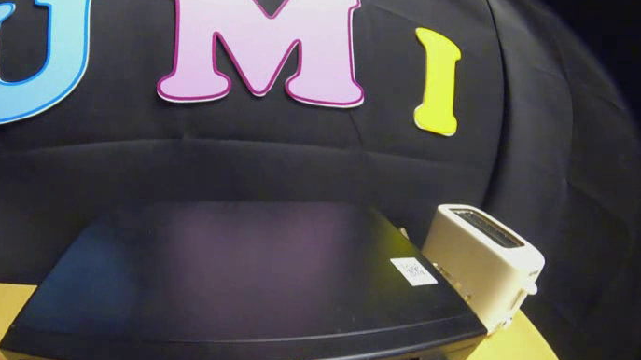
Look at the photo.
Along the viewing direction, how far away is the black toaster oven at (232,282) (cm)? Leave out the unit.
17.9
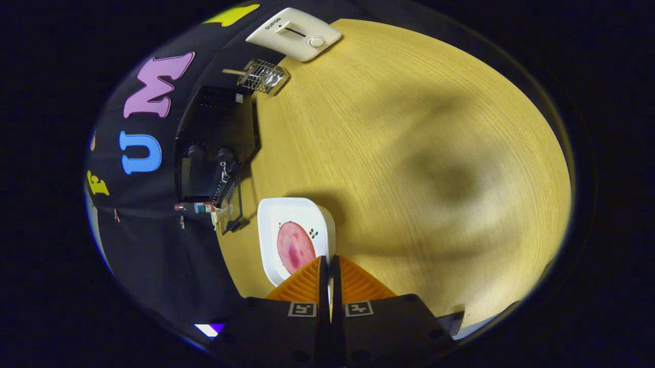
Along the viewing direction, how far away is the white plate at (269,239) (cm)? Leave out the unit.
25.2
